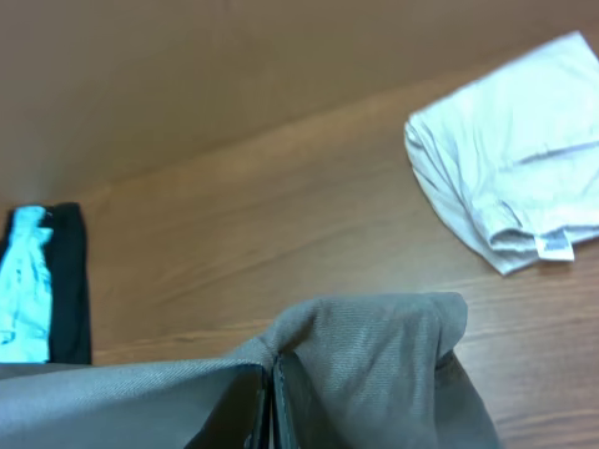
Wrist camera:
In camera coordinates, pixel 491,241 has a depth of 20 in.
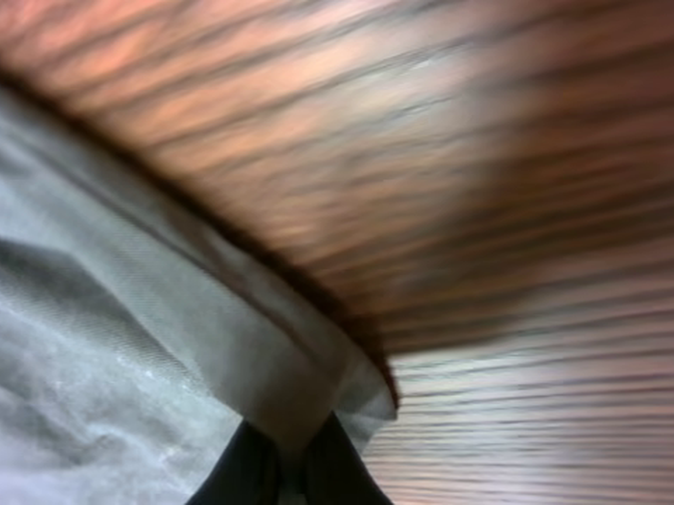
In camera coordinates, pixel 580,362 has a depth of 4 in.
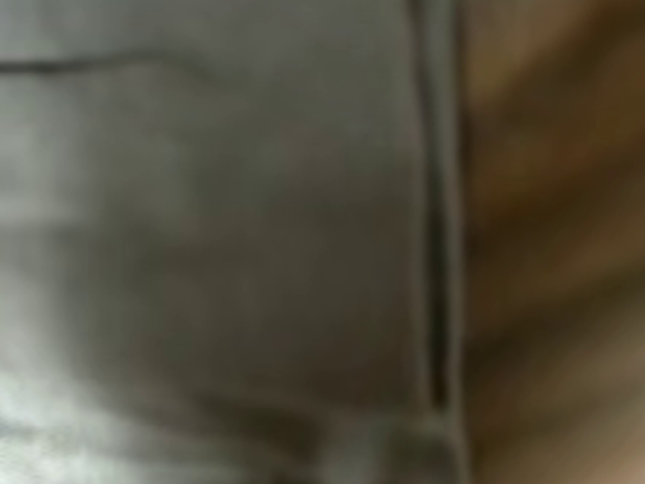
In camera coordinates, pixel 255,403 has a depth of 3 in.
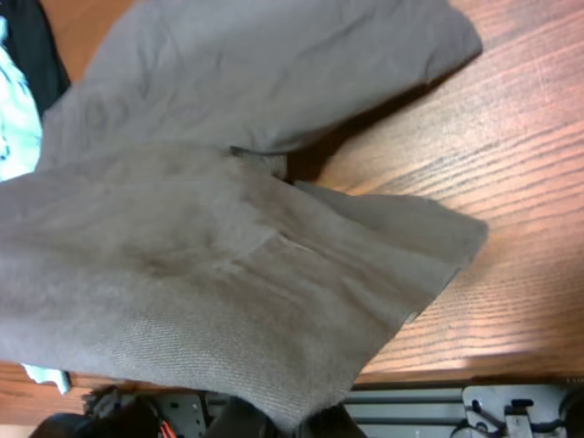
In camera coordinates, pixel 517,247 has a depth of 14 in.
